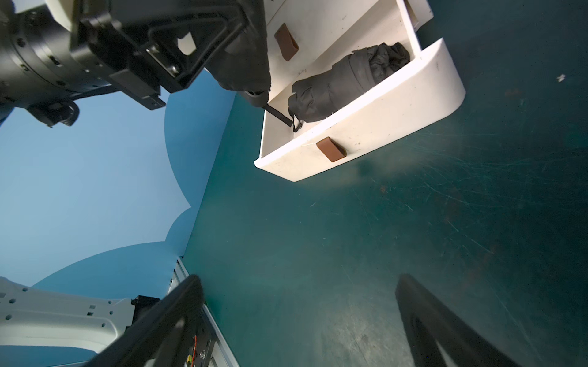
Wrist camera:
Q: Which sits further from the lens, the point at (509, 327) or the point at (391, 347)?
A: the point at (391, 347)
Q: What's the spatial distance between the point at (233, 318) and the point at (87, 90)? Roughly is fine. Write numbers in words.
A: thirty-nine centimetres
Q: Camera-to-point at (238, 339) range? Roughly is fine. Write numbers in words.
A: thirty-six centimetres
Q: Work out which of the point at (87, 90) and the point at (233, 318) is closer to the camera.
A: the point at (87, 90)
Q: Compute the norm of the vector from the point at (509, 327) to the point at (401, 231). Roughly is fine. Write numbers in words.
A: nine centimetres
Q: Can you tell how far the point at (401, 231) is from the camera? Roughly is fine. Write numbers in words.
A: twenty-one centimetres
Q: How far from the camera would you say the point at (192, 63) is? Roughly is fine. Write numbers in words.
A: eighteen centimetres
